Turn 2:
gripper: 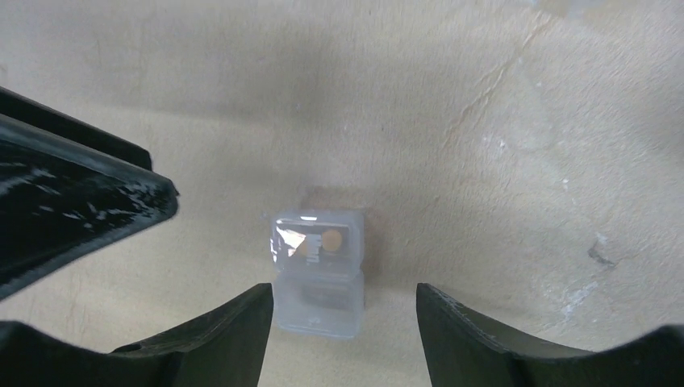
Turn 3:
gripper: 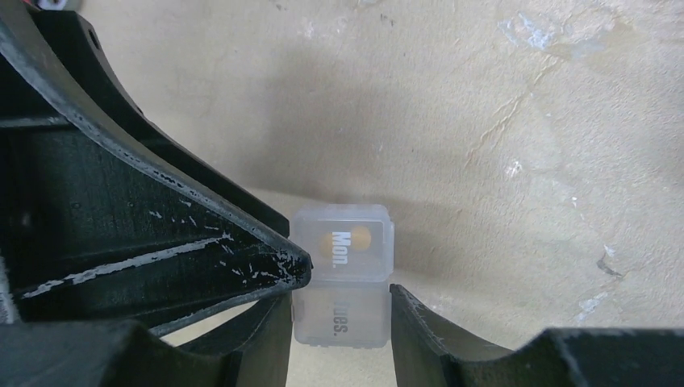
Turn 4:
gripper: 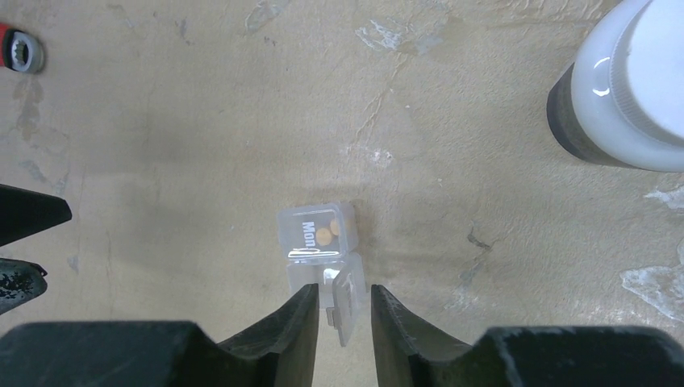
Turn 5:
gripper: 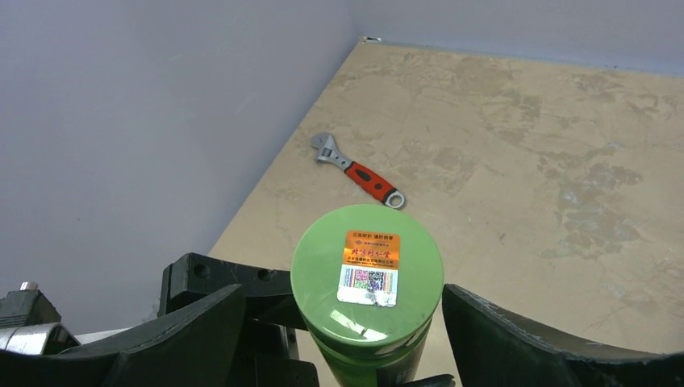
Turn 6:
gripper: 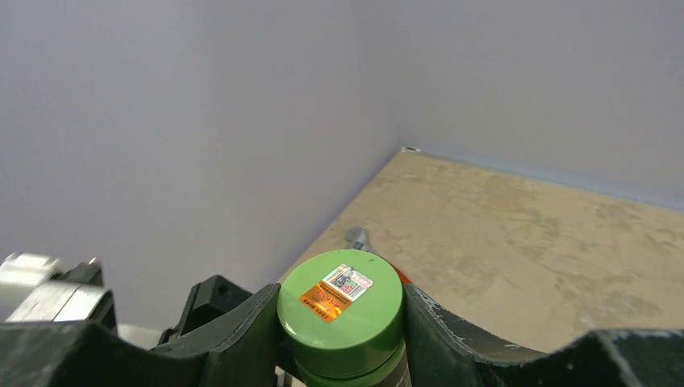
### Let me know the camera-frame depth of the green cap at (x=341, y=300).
Approximately 12.9 centimetres.

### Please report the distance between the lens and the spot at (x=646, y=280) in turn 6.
Approximately 49.9 centimetres.

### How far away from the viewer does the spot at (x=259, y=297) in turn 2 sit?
Approximately 12.1 centimetres.

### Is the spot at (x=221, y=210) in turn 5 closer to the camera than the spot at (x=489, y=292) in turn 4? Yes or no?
No.

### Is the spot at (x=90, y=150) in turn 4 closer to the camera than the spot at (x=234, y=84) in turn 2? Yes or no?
No.

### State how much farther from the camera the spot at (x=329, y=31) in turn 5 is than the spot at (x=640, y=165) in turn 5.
Approximately 31.1 centimetres.

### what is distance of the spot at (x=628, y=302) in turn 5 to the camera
Approximately 40.6 centimetres.

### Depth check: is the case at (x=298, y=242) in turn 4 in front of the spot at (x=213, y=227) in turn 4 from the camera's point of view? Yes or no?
Yes.

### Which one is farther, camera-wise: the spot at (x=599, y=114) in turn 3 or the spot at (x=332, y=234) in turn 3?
The spot at (x=599, y=114) in turn 3.

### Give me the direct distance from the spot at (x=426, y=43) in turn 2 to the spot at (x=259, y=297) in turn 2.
Approximately 12.1 centimetres.

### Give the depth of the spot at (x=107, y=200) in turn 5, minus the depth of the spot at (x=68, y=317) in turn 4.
22.0 centimetres.

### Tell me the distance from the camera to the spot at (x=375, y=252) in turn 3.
Approximately 13.4 centimetres.

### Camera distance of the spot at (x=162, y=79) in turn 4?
Approximately 24.4 centimetres.

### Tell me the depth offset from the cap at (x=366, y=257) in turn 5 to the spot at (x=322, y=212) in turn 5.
Approximately 52.5 centimetres.

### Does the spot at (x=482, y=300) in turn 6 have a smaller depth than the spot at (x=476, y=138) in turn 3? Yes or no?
No.

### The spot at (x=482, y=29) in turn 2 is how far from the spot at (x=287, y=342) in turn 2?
Approximately 18.0 centimetres.

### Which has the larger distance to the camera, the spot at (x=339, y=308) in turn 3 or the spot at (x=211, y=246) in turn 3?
The spot at (x=339, y=308) in turn 3.

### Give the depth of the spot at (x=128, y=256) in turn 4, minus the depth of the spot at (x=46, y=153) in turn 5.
-18.8 centimetres.

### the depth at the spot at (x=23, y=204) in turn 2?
Approximately 8.0 centimetres.

